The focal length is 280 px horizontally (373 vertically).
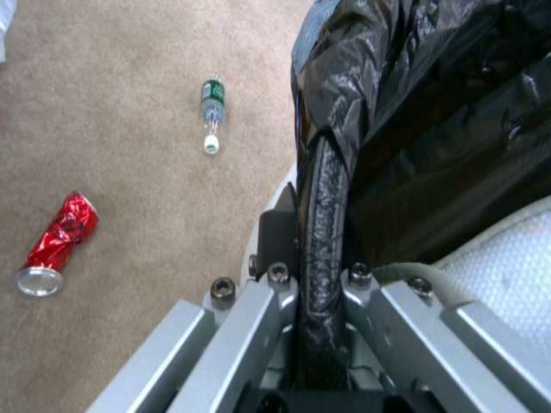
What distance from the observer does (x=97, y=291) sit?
452mm

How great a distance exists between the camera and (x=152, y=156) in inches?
23.85

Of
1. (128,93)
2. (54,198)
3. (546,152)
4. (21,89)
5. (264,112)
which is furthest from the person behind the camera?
(264,112)

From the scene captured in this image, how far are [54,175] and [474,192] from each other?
0.61 meters

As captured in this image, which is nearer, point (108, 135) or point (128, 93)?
point (108, 135)

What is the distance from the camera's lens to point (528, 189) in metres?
0.17

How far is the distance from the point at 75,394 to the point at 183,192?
315 mm

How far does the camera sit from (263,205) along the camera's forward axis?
683 millimetres

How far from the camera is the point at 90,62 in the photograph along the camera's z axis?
634 mm

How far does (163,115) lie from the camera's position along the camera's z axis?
0.67 metres

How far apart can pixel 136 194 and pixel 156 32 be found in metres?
0.41

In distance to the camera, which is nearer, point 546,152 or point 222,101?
point 546,152

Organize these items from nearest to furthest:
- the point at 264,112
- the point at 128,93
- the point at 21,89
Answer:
the point at 21,89 < the point at 128,93 < the point at 264,112

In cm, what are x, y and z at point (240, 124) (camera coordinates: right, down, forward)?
(-8.9, -16.4, 77.4)

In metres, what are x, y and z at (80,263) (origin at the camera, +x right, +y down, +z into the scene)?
(-0.317, 0.073, 0.459)

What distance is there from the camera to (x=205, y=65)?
32.12 inches

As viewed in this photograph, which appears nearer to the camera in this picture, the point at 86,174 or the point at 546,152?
the point at 546,152

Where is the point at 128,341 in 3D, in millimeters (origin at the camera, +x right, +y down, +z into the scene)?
(-229, 163, 444)

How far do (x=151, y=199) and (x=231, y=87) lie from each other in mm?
385

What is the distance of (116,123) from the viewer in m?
0.60

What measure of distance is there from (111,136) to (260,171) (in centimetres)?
34.0

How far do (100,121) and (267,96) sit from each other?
18.72 inches

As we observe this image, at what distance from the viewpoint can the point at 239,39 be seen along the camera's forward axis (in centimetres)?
95.6
